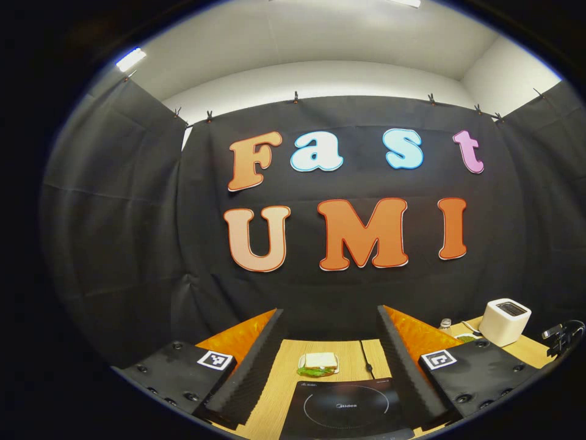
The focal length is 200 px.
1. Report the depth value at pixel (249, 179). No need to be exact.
I'd estimate 873 millimeters.
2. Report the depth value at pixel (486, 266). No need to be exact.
I'd estimate 518 millimeters.
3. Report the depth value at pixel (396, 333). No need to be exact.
I'd estimate 86 millimeters.
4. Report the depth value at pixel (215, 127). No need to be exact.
I'd estimate 1013 millimeters.
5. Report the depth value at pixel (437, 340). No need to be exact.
I'd estimate 65 millimeters.
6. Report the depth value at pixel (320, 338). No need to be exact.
I'd estimate 745 millimeters.
